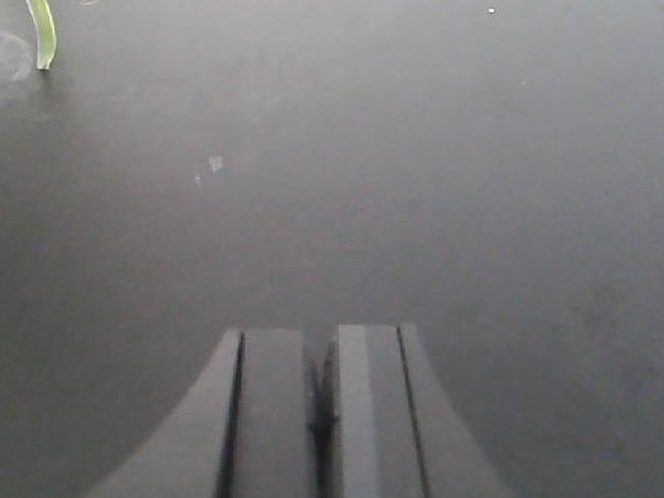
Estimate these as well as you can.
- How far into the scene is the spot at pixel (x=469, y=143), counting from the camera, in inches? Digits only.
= 16.2
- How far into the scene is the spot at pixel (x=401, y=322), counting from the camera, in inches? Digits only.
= 12.1
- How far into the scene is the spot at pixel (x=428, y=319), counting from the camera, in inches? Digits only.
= 12.1
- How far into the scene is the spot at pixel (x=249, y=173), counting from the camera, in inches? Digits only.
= 15.5
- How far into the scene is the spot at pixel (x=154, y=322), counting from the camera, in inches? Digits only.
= 12.2
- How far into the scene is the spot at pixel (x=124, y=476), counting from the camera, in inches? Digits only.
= 3.3
